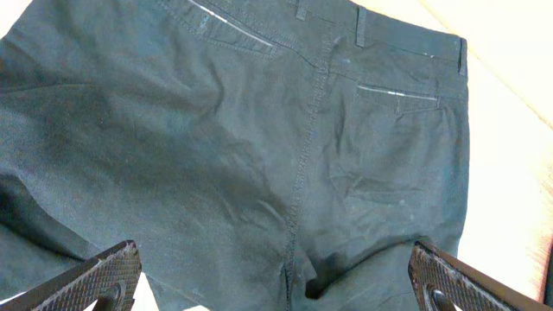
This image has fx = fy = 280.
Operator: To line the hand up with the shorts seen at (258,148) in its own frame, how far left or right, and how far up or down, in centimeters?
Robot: It's 1.8 cm left and 4.7 cm down.
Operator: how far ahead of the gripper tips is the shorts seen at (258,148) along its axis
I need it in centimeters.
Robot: 19.1 cm along the approach axis.
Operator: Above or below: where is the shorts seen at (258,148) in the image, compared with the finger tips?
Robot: In the image, the shorts seen at (258,148) is above the finger tips.
